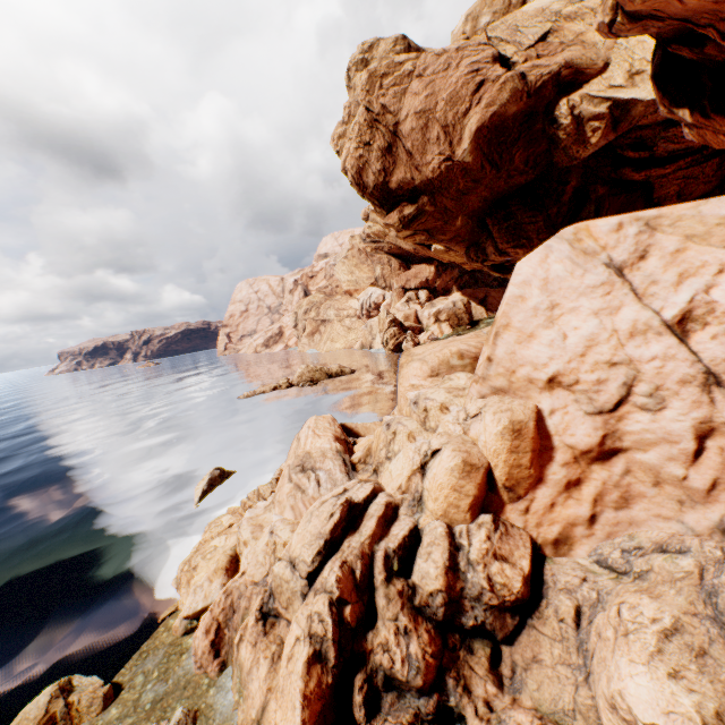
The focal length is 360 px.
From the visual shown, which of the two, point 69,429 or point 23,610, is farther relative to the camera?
point 69,429

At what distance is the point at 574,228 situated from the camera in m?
8.93

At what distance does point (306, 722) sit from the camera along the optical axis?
6.36 metres

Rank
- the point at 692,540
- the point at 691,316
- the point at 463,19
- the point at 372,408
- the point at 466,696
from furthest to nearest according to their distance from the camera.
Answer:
1. the point at 463,19
2. the point at 372,408
3. the point at 691,316
4. the point at 466,696
5. the point at 692,540

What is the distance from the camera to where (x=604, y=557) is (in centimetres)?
801

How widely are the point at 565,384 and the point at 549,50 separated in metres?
36.5

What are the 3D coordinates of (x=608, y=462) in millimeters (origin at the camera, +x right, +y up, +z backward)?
(5730, -2331, -8430)

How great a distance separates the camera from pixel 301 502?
10.8 m

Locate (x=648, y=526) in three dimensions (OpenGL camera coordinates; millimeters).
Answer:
(6423, -3676, -8141)

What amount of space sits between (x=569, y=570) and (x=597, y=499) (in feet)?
5.69

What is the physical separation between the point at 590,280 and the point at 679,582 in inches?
241

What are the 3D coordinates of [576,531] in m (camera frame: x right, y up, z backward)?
(5.03, -3.99, -8.55)

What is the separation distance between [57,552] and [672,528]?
2546 centimetres

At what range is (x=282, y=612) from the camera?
8.86m

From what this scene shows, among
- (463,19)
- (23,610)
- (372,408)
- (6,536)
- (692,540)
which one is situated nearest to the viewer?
(692,540)

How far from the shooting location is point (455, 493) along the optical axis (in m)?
8.52

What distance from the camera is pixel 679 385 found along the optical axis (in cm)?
791

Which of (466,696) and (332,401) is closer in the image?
(466,696)

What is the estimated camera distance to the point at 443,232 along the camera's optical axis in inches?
1623

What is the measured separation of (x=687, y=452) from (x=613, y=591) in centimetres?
344

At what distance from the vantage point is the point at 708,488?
779 centimetres

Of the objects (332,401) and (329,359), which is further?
(329,359)

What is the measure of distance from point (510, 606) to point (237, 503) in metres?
16.6
